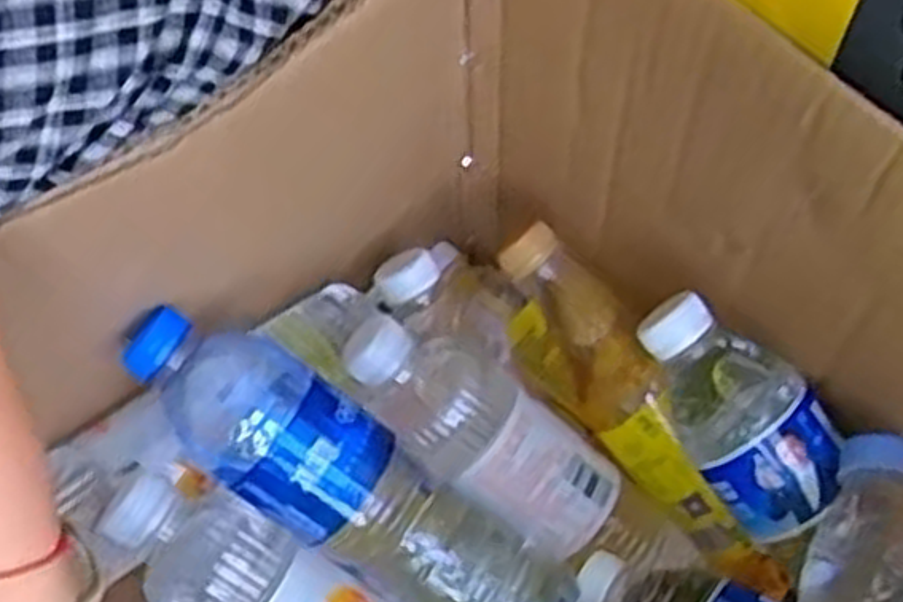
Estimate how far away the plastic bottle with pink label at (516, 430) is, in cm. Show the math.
Endpoints: (373, 309), (664, 568)
True span ≈ 19.1 cm
Span in pixels = √((664 - 373)² + (568 - 309)²) = 390 px
Focal length ≈ 1160 px
Distance = focal length × true span / span in pixels = 1160 × 19.1 / 390 = 56.8 cm
